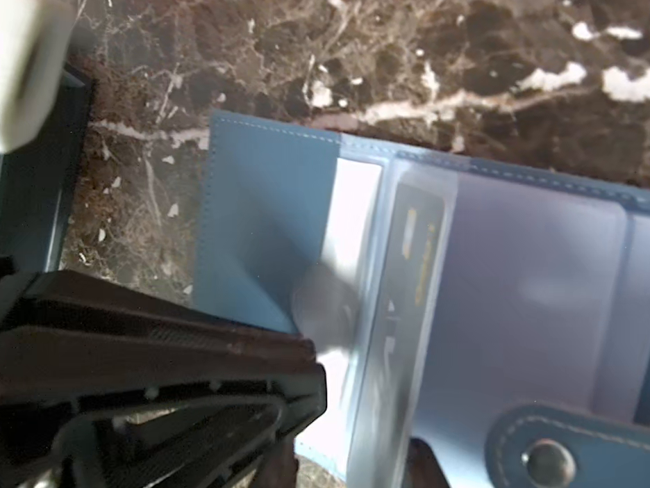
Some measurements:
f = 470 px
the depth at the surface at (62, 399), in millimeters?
99 mm

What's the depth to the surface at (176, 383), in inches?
4.5 in

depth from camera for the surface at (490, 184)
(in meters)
0.118 m

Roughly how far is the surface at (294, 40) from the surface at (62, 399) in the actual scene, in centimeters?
12.9 cm

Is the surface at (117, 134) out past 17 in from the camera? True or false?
False

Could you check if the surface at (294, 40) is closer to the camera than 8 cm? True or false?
False

